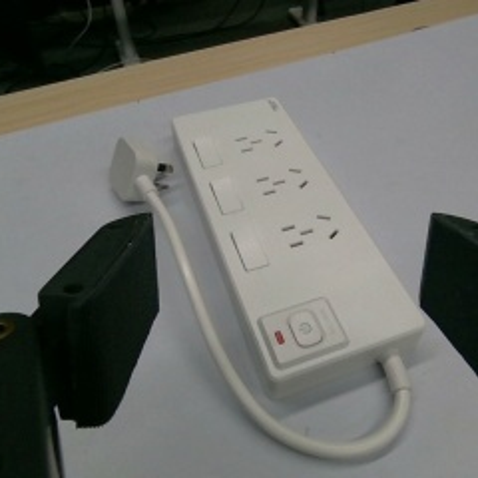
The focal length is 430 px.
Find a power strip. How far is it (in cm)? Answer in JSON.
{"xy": [331, 315], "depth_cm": 21.8}
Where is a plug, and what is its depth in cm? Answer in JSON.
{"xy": [134, 164], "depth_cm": 27.9}
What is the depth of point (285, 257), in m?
0.242
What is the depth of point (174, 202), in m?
0.303
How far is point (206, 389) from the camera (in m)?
0.221
